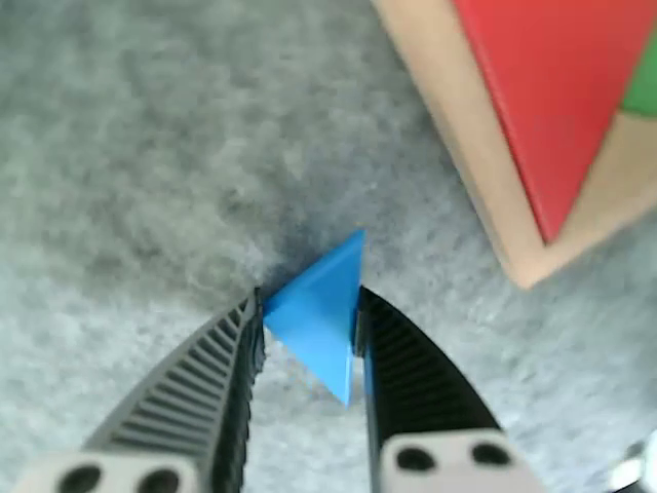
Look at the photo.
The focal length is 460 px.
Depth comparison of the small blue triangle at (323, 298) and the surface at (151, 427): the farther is the small blue triangle at (323, 298).
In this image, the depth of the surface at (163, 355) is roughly 12.5 centimeters.
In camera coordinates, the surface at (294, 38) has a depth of 9.2 centimeters.
